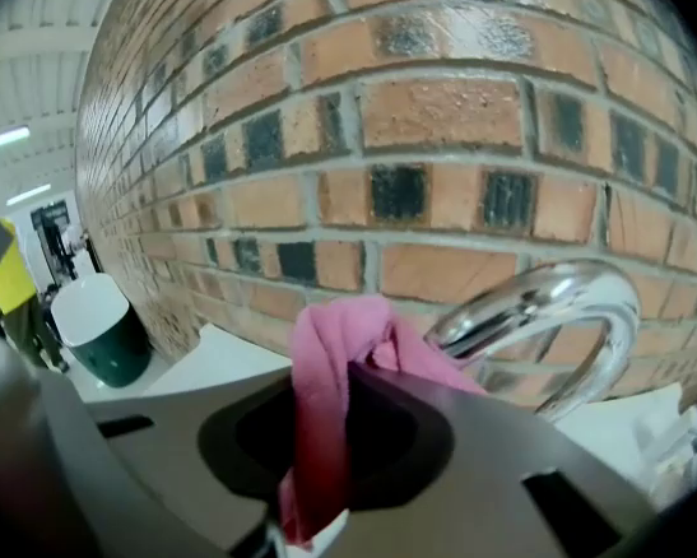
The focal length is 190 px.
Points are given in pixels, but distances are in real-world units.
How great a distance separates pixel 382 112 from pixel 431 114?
0.033 m

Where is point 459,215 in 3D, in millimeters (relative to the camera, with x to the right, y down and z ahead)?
(79, -43, 123)

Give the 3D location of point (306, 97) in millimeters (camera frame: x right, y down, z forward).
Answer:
(-30, -141, 111)

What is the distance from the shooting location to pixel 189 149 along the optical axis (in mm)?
166

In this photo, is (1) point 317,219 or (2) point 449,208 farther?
(1) point 317,219

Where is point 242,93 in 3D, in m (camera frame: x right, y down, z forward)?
(-0.097, -0.175, 0.119)

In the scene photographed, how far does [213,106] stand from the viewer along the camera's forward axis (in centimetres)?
13.1

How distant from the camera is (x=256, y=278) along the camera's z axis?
222mm

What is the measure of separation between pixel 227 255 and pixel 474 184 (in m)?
0.273

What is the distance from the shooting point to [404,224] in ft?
0.457

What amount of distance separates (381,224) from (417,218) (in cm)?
2.7

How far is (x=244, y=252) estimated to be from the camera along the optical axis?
0.210 metres

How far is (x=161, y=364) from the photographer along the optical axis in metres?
1.050

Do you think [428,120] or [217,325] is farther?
[217,325]

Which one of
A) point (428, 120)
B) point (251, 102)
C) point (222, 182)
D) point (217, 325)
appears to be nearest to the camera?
point (428, 120)

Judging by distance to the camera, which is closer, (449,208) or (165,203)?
(449,208)

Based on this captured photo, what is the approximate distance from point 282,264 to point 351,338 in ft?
0.436

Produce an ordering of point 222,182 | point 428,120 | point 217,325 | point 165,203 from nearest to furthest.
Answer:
point 428,120 < point 222,182 < point 165,203 < point 217,325

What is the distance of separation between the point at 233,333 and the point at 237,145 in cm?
31.1

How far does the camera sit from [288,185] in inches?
6.00

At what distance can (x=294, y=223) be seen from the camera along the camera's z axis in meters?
0.169

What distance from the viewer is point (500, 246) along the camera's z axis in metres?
0.123

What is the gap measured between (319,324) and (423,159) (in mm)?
124
